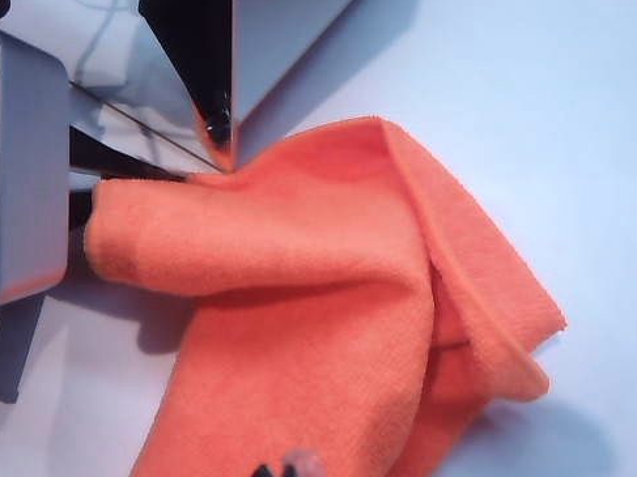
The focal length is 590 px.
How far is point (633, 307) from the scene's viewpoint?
0.863ft

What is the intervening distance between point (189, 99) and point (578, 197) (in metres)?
0.198

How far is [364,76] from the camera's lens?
0.311m

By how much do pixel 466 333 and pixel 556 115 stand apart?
5.88 inches

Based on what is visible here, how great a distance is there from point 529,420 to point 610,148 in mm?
140

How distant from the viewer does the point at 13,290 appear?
7.43 inches

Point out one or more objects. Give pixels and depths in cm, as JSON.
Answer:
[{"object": "cloth", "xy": [301, 312], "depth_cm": 22.8}]

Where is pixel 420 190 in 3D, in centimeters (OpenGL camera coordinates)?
(4.1, 1.9, -23.5)

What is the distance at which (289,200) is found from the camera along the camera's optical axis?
0.832 ft

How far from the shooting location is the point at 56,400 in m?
0.256

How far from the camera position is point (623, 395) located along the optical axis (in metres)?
0.250

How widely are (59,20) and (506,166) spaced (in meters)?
0.243

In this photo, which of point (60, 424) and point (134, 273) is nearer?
point (134, 273)

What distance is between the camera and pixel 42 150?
196mm

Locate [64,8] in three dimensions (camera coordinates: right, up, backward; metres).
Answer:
(-0.134, 0.121, -0.321)

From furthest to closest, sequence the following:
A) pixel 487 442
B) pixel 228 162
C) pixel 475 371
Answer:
pixel 228 162, pixel 487 442, pixel 475 371

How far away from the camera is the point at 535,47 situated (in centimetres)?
31.4

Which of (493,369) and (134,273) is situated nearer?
(493,369)
